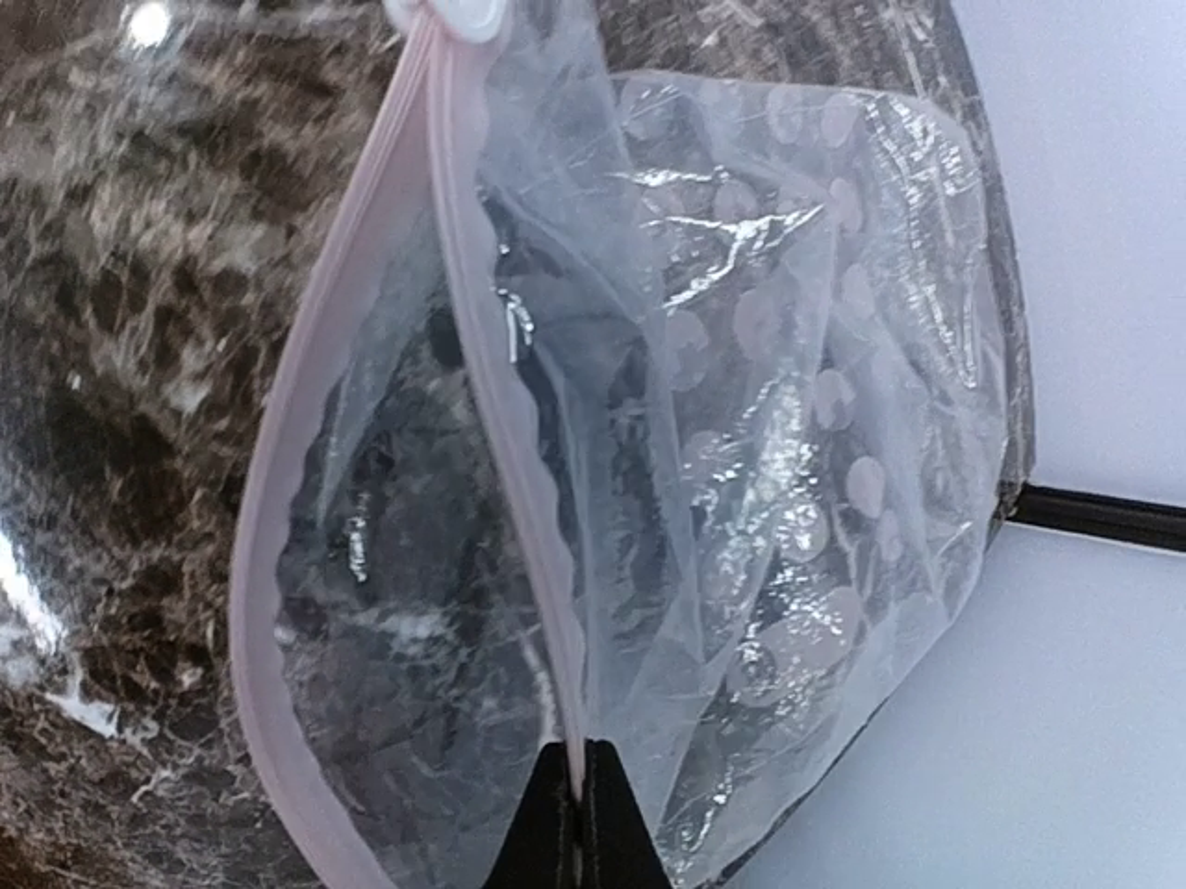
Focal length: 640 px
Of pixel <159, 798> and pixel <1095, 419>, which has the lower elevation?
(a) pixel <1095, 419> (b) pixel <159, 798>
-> b
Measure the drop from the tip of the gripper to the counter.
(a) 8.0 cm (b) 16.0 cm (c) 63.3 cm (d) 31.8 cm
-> a
